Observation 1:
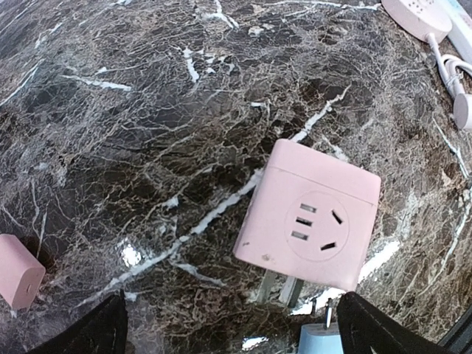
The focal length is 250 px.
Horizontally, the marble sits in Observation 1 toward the left.
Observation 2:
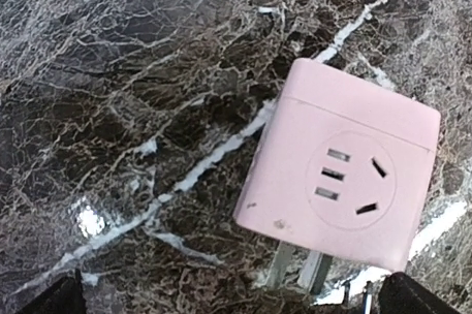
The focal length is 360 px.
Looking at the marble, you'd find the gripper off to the right in this shot.
